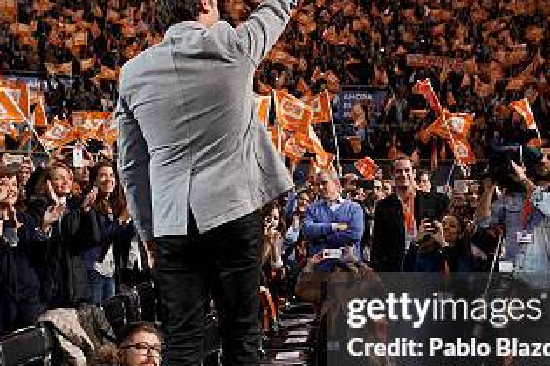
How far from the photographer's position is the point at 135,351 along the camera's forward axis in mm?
4387

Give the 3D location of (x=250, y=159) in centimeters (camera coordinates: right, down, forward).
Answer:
(-7, -7, 263)

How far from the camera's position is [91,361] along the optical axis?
4425 mm

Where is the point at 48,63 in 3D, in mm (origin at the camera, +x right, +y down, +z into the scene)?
(-4008, -2112, 16021)

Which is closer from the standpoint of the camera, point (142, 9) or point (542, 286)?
point (542, 286)

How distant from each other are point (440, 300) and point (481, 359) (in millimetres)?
525

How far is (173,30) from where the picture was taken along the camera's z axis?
258 cm

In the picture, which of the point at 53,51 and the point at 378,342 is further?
the point at 53,51

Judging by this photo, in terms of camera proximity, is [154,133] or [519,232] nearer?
[154,133]

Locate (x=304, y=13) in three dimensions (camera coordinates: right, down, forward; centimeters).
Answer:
(65, -376, 2034)

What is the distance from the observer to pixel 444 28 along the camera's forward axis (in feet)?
65.4

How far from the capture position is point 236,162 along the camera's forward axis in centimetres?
258

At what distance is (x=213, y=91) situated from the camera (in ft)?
8.36

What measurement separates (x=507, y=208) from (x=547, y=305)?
0.72 metres

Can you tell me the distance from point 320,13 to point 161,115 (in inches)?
724

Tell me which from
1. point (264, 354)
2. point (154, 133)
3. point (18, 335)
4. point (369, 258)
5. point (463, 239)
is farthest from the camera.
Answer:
point (369, 258)

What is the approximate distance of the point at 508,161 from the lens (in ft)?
20.3

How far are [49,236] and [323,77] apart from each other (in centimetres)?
1231

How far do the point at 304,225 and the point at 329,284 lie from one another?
58 centimetres

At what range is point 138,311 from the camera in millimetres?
6285

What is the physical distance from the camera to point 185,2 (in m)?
2.63

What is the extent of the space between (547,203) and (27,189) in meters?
3.52

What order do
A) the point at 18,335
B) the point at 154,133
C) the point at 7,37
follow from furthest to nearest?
the point at 7,37 → the point at 18,335 → the point at 154,133
